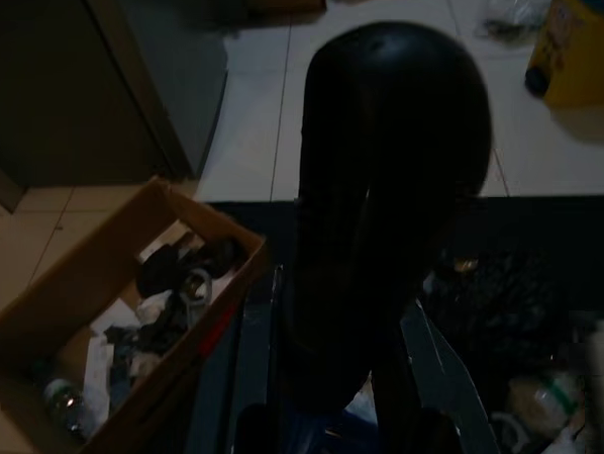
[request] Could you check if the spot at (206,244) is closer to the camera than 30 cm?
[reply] No.
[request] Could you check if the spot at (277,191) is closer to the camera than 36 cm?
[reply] No.
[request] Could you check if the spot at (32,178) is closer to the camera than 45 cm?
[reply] No.
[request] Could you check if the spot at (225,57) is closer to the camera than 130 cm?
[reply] Yes.
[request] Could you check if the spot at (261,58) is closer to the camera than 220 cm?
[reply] Yes.
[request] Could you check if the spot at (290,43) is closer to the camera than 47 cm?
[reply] No.
